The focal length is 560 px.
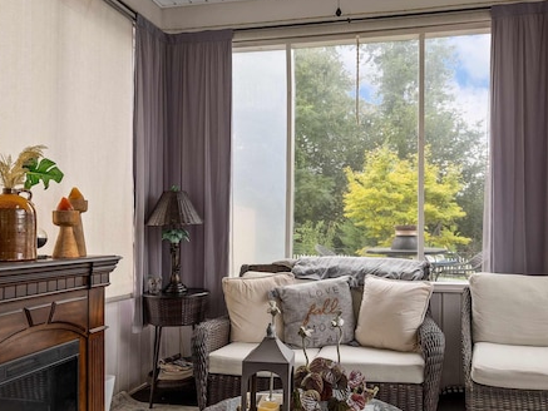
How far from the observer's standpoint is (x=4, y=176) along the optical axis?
2388 millimetres

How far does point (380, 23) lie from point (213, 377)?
266cm

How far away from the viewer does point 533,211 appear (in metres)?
3.58

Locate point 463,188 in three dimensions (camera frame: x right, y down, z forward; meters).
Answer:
(1.32, -0.12, 3.86)

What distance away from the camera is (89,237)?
340 centimetres

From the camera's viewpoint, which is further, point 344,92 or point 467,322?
point 344,92

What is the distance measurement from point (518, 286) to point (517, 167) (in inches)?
31.9

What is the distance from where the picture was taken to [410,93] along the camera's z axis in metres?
3.99

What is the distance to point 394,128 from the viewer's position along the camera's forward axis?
157 inches

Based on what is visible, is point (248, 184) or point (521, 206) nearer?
point (521, 206)

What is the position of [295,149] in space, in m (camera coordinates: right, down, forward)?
(0.16, -0.42, 4.22)

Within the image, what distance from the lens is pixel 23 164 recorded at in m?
2.43

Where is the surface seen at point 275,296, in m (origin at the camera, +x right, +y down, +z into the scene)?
(0.01, 0.56, 3.39)

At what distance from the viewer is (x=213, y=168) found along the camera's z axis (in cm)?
417

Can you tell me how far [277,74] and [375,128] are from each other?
0.86 metres

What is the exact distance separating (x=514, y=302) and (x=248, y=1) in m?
2.82

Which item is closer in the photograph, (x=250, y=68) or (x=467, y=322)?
(x=467, y=322)

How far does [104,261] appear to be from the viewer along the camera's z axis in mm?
2832

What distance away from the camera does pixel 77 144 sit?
3297mm

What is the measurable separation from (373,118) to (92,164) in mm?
1975

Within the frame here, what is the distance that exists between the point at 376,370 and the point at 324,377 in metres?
1.00
